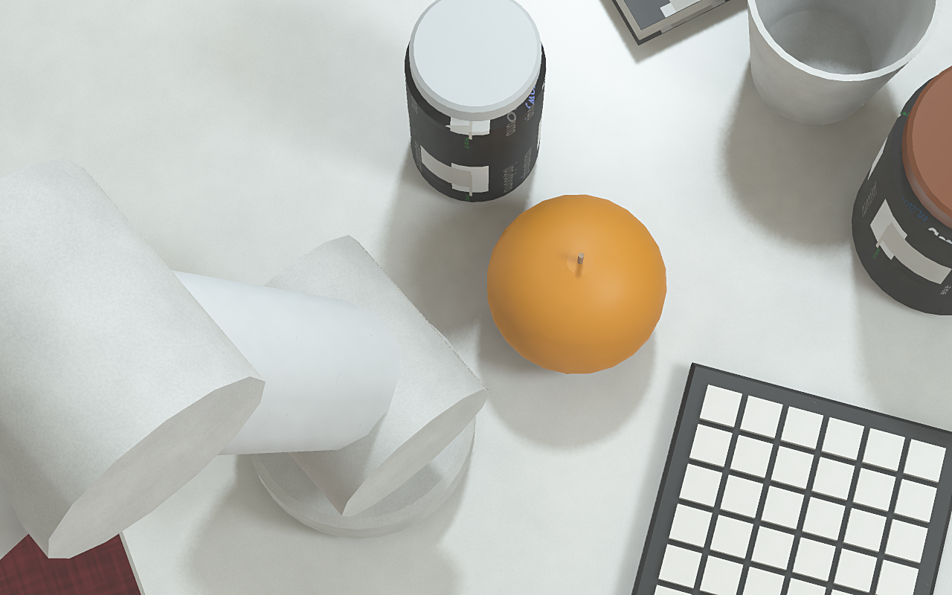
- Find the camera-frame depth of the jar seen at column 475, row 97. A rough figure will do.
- I'd say 0.95 m.
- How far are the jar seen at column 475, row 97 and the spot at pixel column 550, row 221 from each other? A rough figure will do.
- That's roughly 0.08 m.
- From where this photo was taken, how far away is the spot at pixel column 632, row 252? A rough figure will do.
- Depth: 0.99 m.
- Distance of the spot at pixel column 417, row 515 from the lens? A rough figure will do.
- Looks like 1.00 m.
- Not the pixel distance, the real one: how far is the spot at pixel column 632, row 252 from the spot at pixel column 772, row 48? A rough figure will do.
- That's roughly 0.11 m.
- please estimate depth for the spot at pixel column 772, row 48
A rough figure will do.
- I'd say 0.99 m.
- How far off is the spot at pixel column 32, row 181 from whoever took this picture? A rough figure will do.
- Around 0.64 m.
